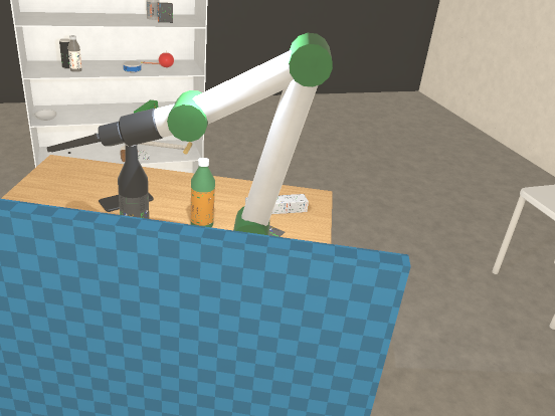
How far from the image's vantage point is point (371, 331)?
0.564 meters

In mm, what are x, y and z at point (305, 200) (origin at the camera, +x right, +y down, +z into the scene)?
(84, -23, 1635)

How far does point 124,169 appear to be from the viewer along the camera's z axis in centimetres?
132.1

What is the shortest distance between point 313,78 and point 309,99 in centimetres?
5.5

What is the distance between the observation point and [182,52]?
279.3cm

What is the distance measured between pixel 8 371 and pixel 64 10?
2.280 m

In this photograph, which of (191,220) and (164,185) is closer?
(191,220)

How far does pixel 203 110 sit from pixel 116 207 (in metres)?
0.606

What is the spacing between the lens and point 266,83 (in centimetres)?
104.0

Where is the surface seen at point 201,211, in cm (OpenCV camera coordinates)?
(-21.2, 1.0, 148.3)

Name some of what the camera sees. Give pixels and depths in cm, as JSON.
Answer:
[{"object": "bottle", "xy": [133, 186], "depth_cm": 132.4}]

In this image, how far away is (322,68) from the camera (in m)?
1.001

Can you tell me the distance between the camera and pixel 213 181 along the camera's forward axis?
146.1cm

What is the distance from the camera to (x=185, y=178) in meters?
1.765

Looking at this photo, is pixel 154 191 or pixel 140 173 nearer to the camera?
pixel 140 173

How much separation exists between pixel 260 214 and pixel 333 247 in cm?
66.2

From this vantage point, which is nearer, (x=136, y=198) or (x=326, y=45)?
(x=326, y=45)

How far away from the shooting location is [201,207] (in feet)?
4.842
